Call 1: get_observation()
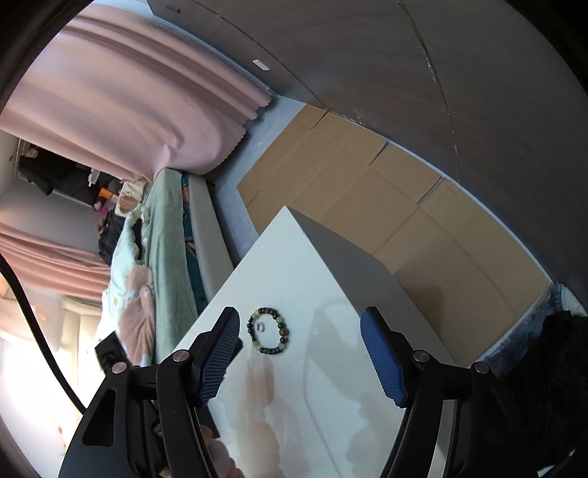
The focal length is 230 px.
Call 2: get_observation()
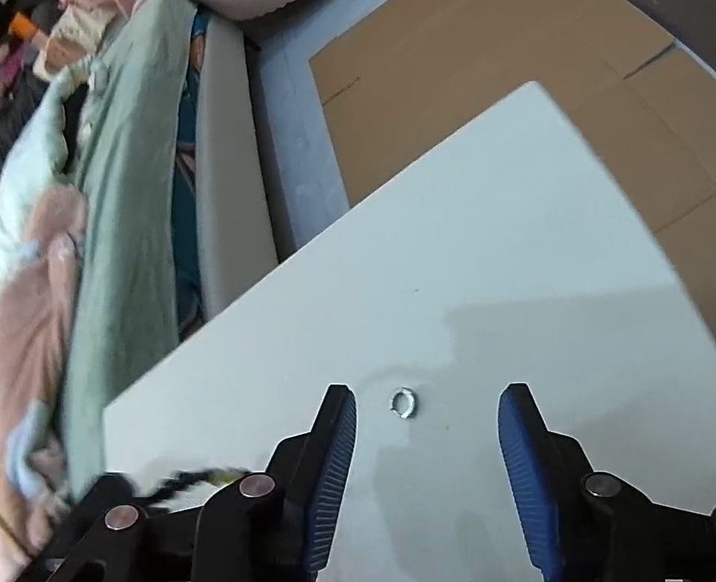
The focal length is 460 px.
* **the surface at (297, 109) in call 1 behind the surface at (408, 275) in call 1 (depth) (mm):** 574
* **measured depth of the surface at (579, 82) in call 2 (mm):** 637
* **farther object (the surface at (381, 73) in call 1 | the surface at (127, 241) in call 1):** surface at (127, 241) in call 1
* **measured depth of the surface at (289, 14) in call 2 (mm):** 1342
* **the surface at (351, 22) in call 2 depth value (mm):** 1098
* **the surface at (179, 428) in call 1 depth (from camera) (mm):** 43
